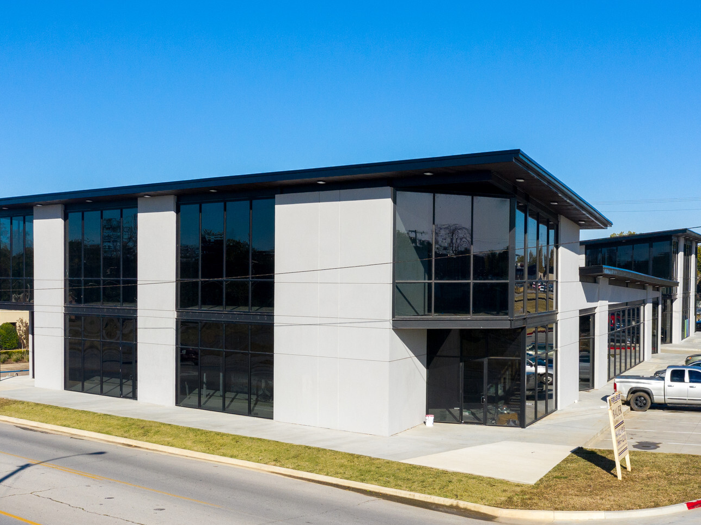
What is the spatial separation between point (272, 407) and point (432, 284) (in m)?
7.81

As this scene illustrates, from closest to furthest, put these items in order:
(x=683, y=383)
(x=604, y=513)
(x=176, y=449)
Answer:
1. (x=604, y=513)
2. (x=176, y=449)
3. (x=683, y=383)

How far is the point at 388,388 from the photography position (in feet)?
74.6

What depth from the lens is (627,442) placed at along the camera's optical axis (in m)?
17.4

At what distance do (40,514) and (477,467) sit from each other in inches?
419

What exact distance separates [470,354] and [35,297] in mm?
22483

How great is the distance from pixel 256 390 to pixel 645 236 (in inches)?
1592

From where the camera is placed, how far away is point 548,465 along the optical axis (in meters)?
18.7

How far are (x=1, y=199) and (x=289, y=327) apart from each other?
18.1 metres

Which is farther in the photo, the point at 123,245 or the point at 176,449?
the point at 123,245

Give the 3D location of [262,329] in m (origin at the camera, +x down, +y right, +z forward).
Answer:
(2.53, -3.27, 26.30)

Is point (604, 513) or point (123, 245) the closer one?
point (604, 513)

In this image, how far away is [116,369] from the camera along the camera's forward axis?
31824 millimetres

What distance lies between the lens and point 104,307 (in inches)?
1260

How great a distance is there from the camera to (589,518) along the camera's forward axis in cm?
1453

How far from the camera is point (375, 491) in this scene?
659 inches

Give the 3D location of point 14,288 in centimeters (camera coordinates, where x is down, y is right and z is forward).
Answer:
(138, -1710, 3690)

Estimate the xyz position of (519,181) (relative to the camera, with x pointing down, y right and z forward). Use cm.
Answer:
(-267, 559, 2311)

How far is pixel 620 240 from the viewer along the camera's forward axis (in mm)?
56544

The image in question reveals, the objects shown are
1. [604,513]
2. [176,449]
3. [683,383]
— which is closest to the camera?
[604,513]

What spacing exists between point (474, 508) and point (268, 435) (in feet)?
31.6

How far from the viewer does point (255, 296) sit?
2640 centimetres

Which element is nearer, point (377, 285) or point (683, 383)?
point (377, 285)
